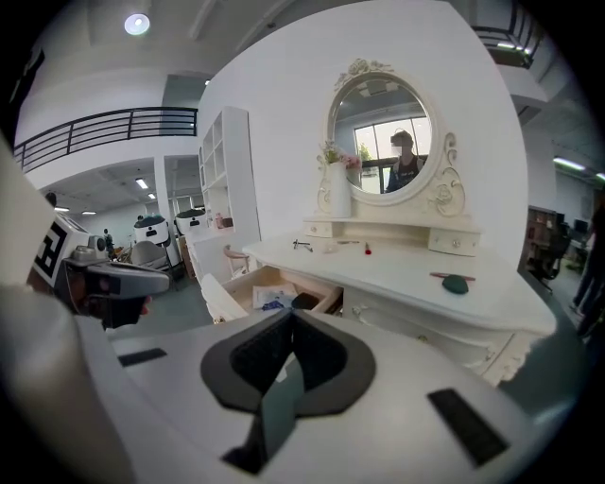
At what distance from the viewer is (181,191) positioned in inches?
112.20

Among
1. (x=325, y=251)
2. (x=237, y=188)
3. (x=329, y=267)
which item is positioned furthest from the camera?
(x=237, y=188)

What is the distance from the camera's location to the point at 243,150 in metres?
1.100

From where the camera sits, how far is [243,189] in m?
1.165

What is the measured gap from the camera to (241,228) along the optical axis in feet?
3.948

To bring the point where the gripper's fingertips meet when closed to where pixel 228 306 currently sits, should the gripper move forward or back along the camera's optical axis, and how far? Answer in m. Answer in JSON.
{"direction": "forward", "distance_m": 0.197}

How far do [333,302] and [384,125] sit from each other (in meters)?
0.731

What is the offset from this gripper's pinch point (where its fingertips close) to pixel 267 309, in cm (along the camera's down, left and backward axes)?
(15.0, 7.9, -29.9)

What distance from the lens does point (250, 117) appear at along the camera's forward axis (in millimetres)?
1031

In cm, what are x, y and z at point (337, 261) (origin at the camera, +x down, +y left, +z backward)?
(5.4, -11.8, -39.8)

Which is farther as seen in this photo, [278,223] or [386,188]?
[278,223]

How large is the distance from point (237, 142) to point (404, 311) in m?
1.489

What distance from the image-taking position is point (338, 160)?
53.5cm

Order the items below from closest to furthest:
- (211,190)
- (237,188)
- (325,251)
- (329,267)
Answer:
(329,267), (325,251), (237,188), (211,190)

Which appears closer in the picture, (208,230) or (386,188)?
(386,188)

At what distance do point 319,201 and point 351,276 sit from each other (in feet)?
1.766

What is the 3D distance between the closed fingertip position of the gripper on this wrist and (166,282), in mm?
161

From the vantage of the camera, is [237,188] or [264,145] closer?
[264,145]

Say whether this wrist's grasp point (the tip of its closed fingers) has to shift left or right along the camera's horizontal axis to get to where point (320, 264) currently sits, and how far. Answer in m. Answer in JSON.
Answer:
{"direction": "right", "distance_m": 0.075}

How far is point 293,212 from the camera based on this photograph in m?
0.963

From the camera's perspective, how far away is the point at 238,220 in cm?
117.4

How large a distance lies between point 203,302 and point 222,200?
1255 mm

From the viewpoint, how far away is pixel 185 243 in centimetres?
182.5

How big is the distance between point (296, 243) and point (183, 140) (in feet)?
11.987

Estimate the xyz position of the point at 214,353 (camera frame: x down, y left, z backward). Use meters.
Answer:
(0.047, 0.035, -0.047)

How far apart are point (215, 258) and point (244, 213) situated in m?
0.458

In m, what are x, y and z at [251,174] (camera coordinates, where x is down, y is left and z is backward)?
(-0.619, 0.405, -1.198)
